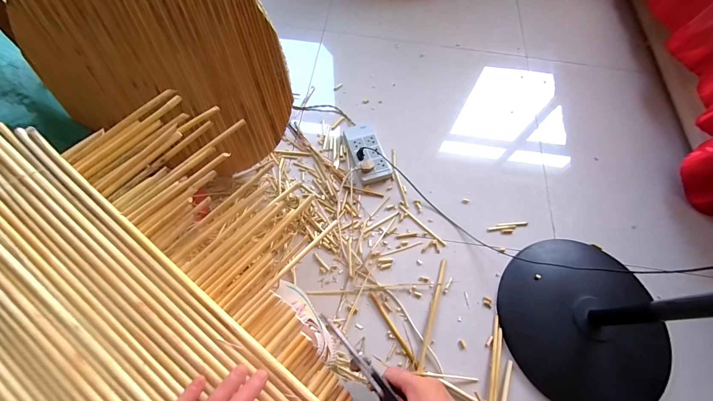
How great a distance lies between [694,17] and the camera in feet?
3.308

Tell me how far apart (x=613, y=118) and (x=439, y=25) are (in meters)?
0.758

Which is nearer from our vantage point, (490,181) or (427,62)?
(490,181)

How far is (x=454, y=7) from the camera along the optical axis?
1.326 metres

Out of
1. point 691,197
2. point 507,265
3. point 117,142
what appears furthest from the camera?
point 691,197

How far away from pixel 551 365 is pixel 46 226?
98.0 centimetres

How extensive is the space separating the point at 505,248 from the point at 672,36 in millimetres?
992

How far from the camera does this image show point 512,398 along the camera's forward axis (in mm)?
726

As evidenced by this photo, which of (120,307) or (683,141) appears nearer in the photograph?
(120,307)

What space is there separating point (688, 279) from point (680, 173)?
333mm

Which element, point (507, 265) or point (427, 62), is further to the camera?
point (427, 62)

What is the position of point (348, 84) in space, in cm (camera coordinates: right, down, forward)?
(-3.0, -41.5, 110.9)

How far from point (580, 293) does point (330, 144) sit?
80.2 centimetres

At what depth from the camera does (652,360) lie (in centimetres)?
72.7

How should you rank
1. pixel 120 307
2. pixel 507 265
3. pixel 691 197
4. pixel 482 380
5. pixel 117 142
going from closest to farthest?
pixel 120 307
pixel 117 142
pixel 482 380
pixel 507 265
pixel 691 197

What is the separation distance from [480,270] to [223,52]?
83.3cm

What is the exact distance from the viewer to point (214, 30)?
2.107 feet

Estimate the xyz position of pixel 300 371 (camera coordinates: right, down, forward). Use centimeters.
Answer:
(-6.0, 18.5, 33.3)

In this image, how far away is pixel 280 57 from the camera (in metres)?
0.686

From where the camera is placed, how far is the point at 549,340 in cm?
75.9

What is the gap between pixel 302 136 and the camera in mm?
1005

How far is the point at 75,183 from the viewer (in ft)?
1.135

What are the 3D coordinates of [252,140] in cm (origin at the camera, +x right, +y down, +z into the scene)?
(-28.3, -16.2, 83.8)
